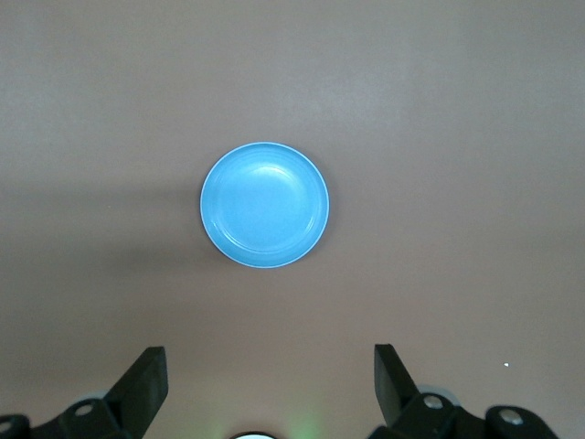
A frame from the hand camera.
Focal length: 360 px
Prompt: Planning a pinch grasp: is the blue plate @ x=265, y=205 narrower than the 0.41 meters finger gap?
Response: Yes.

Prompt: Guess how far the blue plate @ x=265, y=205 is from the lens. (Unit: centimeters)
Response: 56.2 centimeters.

